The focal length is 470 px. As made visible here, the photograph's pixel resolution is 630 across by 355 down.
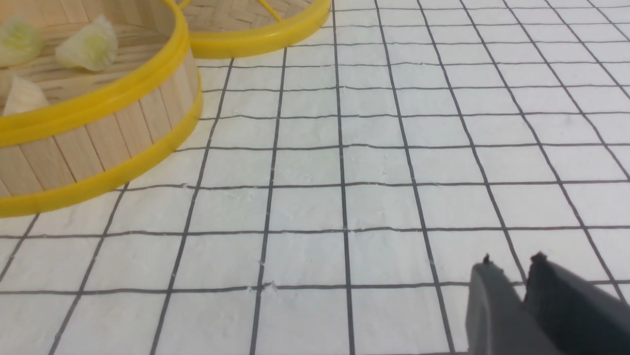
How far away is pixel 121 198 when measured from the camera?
1.003 feet

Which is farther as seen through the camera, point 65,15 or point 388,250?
point 65,15

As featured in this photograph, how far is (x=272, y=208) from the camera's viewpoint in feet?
0.965

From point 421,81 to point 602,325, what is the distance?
335 millimetres

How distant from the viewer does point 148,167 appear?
0.325 meters

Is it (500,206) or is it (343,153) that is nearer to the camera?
(500,206)

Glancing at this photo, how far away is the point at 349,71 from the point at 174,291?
244mm

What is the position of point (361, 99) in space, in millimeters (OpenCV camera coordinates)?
(38, -63, 379)

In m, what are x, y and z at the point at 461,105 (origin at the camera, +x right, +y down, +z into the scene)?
(0.116, -0.057, 0.369)

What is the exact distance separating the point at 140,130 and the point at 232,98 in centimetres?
9.5

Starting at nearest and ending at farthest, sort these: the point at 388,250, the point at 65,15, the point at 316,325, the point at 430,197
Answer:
the point at 316,325, the point at 388,250, the point at 430,197, the point at 65,15

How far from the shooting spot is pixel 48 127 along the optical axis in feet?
0.884

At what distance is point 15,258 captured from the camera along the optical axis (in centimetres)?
27.3

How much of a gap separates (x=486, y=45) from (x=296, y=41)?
0.585ft

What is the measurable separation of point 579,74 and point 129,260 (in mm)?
380

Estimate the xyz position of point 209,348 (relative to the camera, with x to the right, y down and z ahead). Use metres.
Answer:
(-0.051, 0.083, 0.228)

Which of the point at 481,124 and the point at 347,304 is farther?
the point at 481,124

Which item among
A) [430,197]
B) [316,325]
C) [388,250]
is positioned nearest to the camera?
[316,325]

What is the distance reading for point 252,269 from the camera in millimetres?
261

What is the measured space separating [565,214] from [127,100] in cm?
27.6

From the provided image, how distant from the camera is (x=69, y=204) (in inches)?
11.91

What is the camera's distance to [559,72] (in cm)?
40.0

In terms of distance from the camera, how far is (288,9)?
45.9 cm
